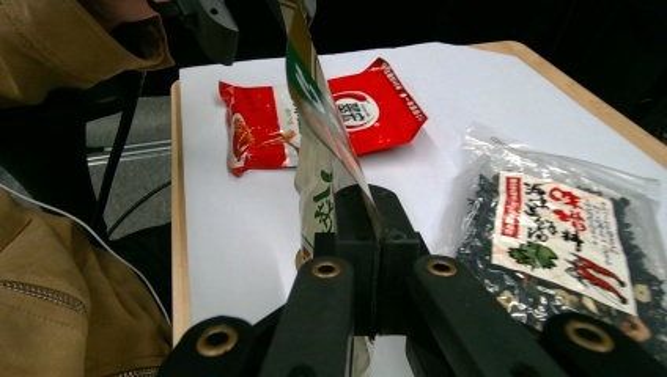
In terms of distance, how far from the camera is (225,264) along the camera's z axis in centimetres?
27.6

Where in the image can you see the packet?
(318, 134)

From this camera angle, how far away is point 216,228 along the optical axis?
299mm

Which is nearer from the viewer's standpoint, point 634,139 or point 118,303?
point 118,303

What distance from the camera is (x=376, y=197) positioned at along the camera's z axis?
0.350 feet

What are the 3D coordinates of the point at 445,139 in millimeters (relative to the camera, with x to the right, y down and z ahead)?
(130, -57, 394)

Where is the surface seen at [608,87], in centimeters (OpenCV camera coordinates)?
(106.4, -39.3, 131.4)

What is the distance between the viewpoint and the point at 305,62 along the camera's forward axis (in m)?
0.117

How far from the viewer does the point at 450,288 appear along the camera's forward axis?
65 mm

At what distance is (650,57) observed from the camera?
118.5 cm

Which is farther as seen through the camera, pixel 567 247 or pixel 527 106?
pixel 527 106

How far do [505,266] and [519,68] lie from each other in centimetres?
38.4

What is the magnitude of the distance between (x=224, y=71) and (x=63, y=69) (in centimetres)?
19.2

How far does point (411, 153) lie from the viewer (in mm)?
375

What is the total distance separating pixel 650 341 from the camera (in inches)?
8.93

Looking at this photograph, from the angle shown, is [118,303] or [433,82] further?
[433,82]

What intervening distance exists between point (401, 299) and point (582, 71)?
1675mm

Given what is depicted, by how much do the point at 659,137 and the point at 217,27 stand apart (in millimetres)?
1910
